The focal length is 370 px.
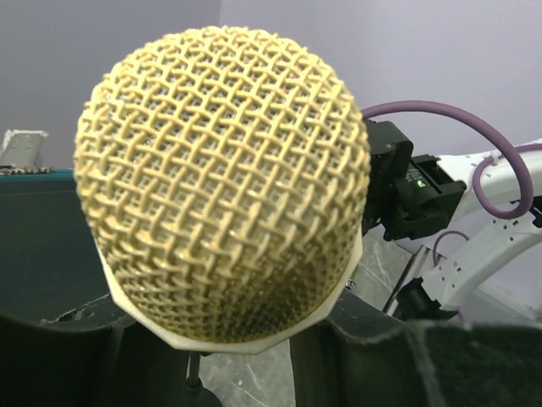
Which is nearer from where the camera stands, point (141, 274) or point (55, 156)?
point (141, 274)

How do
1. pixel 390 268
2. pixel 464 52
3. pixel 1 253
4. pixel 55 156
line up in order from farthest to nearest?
pixel 390 268, pixel 55 156, pixel 464 52, pixel 1 253

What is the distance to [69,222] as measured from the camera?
0.454m

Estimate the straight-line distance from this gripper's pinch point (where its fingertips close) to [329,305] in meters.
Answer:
0.074

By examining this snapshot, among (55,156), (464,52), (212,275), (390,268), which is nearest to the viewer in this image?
(212,275)

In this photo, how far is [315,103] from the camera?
64 millimetres

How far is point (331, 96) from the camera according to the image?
6.6 centimetres

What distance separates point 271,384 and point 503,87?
0.659 metres

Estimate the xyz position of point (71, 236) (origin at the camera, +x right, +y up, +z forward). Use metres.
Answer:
(-0.258, -0.043, 0.460)

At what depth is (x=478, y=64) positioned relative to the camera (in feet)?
2.214

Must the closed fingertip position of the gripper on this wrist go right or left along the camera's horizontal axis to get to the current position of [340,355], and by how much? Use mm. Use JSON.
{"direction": "right", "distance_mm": 20}

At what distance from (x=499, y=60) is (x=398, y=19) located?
0.197 m

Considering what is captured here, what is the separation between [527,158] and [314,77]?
44.0 centimetres

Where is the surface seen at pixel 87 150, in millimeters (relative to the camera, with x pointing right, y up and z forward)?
(-31, 9, 61)

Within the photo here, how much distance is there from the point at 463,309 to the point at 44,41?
975mm

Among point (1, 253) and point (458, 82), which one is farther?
point (458, 82)

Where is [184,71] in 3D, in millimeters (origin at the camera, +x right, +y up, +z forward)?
(-15, 23, 63)

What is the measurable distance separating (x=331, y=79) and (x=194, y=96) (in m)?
0.025

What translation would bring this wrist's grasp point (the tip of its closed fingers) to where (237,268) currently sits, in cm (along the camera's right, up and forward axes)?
(0.6, 0.8, -9.1)

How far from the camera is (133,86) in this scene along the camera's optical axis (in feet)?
0.204

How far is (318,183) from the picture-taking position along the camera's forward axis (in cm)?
6.2

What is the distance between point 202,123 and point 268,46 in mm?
19

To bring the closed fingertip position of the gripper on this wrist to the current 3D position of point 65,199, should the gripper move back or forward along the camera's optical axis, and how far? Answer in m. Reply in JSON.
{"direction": "forward", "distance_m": 0.297}

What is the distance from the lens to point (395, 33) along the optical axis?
72.8 centimetres

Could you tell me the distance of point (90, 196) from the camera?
0.198 feet

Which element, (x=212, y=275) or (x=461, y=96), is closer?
(x=212, y=275)

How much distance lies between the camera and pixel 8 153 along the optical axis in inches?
18.70
